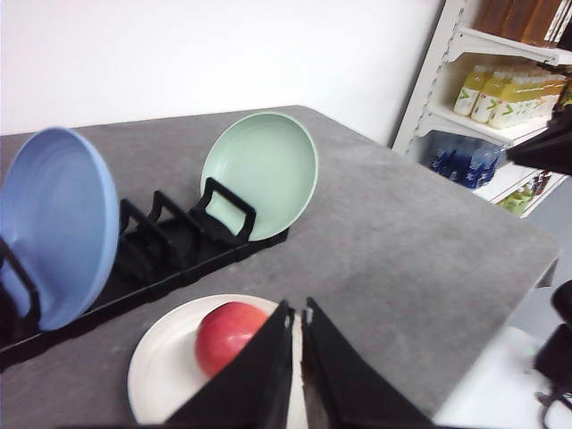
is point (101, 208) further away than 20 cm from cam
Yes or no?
yes
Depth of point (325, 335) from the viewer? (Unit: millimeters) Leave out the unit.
102
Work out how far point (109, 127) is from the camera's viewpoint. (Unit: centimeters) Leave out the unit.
82.4
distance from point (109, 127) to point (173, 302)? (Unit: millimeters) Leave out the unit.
492
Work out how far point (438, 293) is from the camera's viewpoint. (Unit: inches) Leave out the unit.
24.6
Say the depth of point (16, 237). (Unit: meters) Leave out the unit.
0.456
